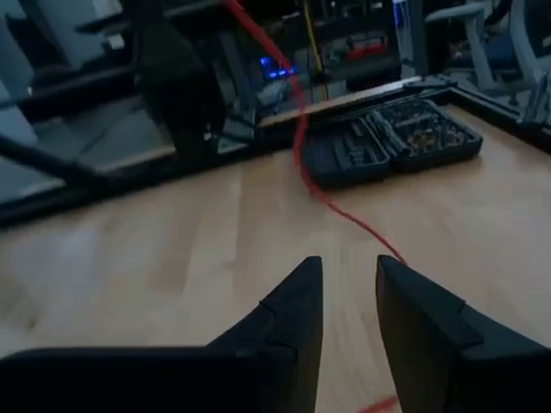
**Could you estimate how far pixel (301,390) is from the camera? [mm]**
The camera is 62 millimetres from pixel (301,390).

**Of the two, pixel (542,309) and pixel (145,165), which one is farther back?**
Pixel (145,165) sits farther back.

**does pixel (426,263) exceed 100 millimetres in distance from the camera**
yes

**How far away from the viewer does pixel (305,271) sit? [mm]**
About 92 millimetres.

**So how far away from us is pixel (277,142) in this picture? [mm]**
520 millimetres from the camera.

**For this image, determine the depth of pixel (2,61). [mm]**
Pixel (2,61) sits about 4560 millimetres away.

